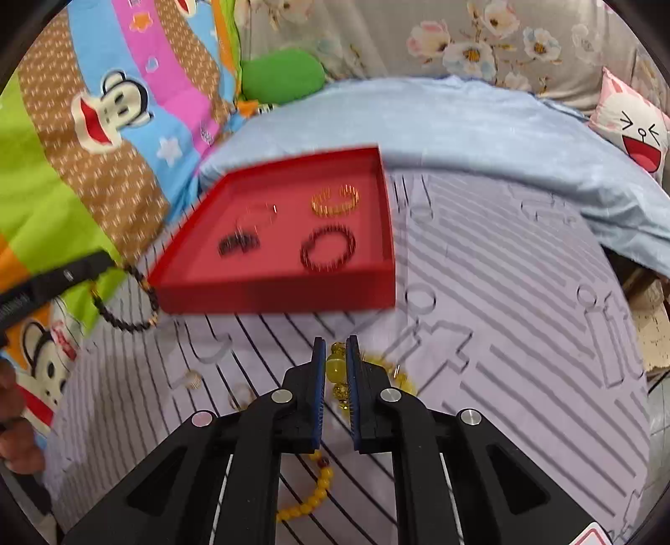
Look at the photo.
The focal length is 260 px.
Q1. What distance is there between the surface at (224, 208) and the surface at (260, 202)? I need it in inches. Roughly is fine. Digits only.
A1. 2

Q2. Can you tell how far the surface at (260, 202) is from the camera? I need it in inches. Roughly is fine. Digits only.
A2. 14

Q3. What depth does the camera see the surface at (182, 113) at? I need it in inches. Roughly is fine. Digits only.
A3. 16

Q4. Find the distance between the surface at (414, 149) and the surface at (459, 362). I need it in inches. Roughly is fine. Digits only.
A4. 12

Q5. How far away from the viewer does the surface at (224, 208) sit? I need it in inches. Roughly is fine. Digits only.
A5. 14

